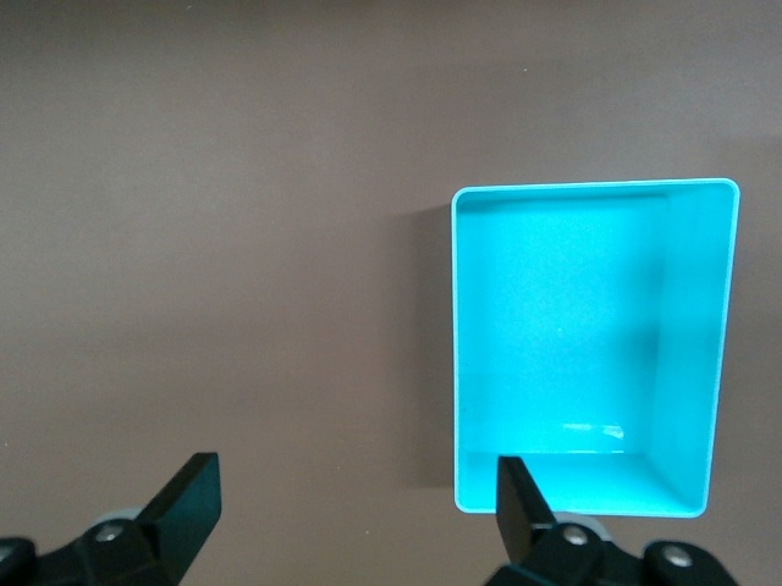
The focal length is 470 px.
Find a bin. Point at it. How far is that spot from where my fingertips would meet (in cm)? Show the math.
Where the fingertips would meet: pixel (362, 466), depth ≈ 16.4 cm
Bin: pixel (591, 348), depth ≈ 52.6 cm
Ahead = object depth - fingertip depth = 52.6 - 16.4 = 36.2 cm
Right of the fingertips ≈ 23.2 cm
Down from the fingertips ≈ 0.0 cm
Total distance = sqrt(ahead^2 + right^2 + down^2) = sqrt(36.2^2 + 23.2^2 + 0.0^2) = 43.0 cm
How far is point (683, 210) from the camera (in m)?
0.466
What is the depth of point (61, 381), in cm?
59.6
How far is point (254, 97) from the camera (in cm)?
51.3
